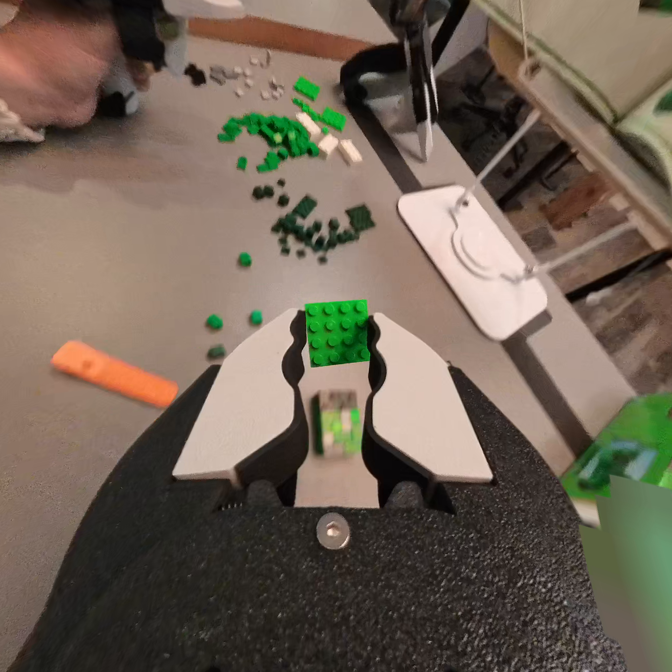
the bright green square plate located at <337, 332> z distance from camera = 143 mm
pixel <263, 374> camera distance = 89 mm
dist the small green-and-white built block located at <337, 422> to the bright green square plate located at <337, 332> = 101 mm
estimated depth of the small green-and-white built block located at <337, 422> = 216 mm
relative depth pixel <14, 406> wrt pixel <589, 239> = -2003 mm
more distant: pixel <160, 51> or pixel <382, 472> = pixel <160, 51>
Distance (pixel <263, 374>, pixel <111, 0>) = 273 mm
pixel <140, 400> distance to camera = 190 mm
